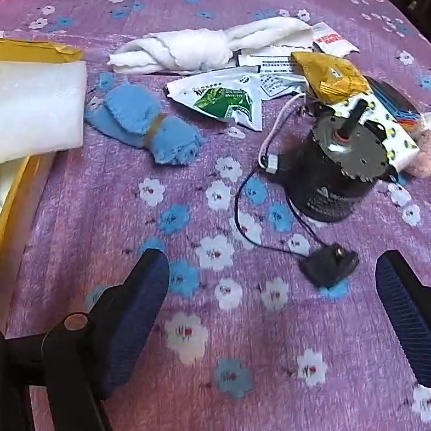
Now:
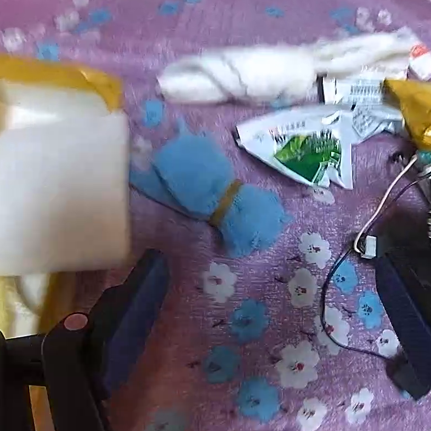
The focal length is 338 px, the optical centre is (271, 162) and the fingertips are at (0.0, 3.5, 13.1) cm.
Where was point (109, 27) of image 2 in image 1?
[71, 28]
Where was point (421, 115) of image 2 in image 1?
[319, 74]
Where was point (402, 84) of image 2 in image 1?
[306, 54]
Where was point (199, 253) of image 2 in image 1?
[136, 169]
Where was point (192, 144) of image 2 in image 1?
[132, 88]
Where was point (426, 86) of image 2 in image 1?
[328, 56]
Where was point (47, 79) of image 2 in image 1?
[26, 57]
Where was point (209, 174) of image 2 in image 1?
[144, 106]
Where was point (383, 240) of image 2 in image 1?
[284, 160]
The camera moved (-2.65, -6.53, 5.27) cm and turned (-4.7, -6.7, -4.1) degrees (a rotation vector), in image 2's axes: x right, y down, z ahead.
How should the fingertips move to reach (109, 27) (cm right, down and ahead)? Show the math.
Same point in image 1: (71, 28)
Lens distortion: too large to triangulate
Estimated depth: about 24.8 cm
Right of the camera: about -13.9 cm
Down from the camera: about -11.5 cm
Offset = (right, down, depth) - fingertips = (-13.9, -11.5, 24.8) - (0.0, 3.5, 13.1) = (-13.9, -15.0, 11.7) cm
Is that point where the fingertips would close? no
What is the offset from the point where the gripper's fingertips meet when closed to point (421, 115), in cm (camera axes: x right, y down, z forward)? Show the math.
Same point in image 1: (319, 74)
Lens distortion: large, but it mostly cancels out here
With the camera's turn undone = (319, 74) rotated by (4.7, 6.7, 4.1) degrees = (370, 46)
Shift in y = 46 - 115 = -69 px
Pixels from centre = 46 - 162 = -116 px
Depth = (focal length * move down - pixels from centre * move ahead) / shift = (338 * (-6.53) - (-116) * 5.27) / (-69) = (-2207.14 - (-611.32)) / (-69) = -1595.82 / (-69) = 23.1 cm
Right of the camera: about 11.1 cm
Down from the camera: about -3.5 cm
Offset = (right, down, depth) - fingertips = (11.1, -3.5, 23.1) - (0.0, 3.5, 13.1) = (11.1, -7.0, 10.0) cm
Is that point where the fingertips would close? no
